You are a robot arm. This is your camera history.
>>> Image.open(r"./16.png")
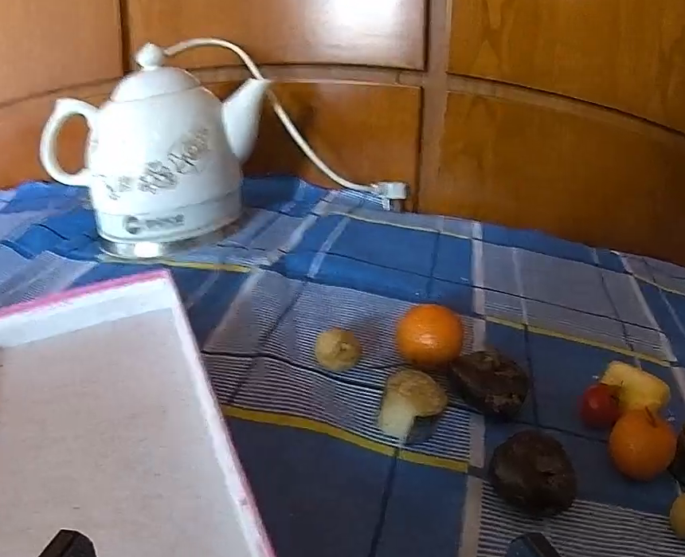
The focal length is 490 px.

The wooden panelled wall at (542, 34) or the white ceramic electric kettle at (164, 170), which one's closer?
white ceramic electric kettle

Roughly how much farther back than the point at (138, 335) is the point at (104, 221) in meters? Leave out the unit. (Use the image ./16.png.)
0.126

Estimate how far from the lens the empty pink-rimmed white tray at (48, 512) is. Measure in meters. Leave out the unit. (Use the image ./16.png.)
0.176

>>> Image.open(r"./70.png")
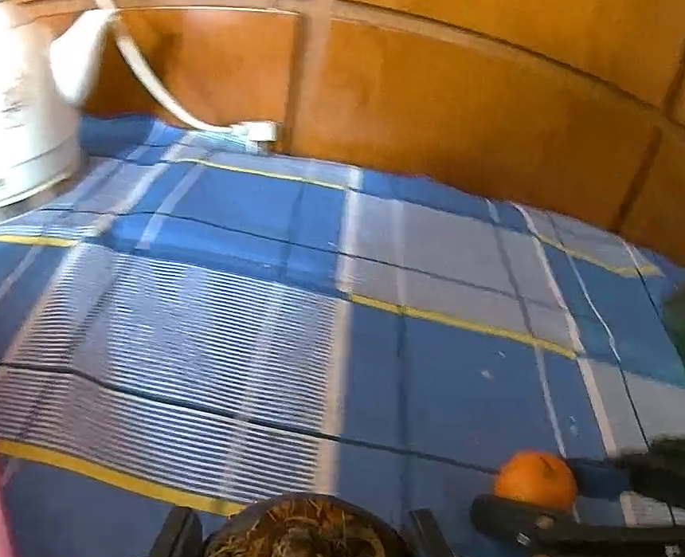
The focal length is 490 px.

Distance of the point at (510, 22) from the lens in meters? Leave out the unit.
0.416

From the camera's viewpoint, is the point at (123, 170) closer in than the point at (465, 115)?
Yes

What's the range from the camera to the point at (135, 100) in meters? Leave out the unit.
0.471

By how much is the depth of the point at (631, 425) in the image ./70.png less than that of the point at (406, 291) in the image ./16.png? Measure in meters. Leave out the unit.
0.111

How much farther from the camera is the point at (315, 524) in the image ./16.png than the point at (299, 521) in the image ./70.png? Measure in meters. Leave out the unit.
0.096

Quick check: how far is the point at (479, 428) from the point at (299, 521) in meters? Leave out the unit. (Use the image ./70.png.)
0.173

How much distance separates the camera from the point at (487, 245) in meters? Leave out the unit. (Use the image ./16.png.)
0.487

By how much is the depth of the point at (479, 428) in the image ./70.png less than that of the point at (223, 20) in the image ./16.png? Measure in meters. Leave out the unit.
0.285

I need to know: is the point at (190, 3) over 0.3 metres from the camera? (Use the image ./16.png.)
Yes

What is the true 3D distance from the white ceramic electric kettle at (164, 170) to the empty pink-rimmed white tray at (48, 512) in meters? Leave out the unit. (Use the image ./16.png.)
0.303

